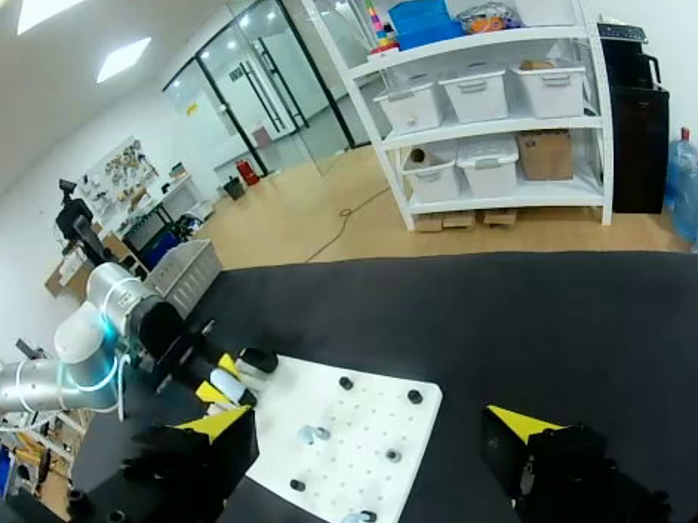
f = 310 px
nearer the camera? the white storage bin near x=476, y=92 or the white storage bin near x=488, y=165 the white storage bin near x=476, y=92
